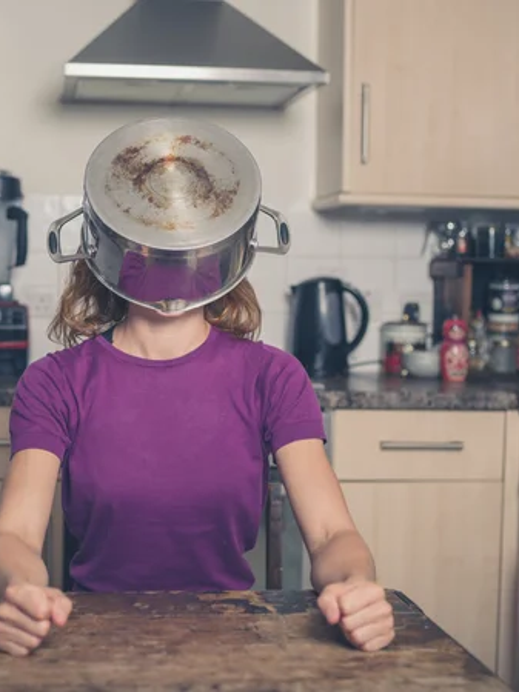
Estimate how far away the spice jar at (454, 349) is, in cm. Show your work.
Edges: (454, 316), (454, 382)
True size ~ 17.2 cm
Size in pixels = 382 - 316 = 66 px
Focal length ~ 1070 px
Distance = focal length * true size / size in pixels = 1070 * 17.2 / 66 = 278.8 cm
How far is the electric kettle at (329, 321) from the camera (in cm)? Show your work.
Edges: (329, 276), (329, 378)
True size ~ 26.3 cm
Size in pixels = 378 - 276 = 102 px
Distance = focal length * true size / size in pixels = 1070 * 26.3 / 102 = 275.9 cm
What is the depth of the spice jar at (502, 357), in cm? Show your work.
Edges: (502, 334), (502, 374)
True size ~ 11.1 cm
Size in pixels = 374 - 334 = 40 px
Distance = focal length * true size / size in pixels = 1070 * 11.1 / 40 = 296.9 cm
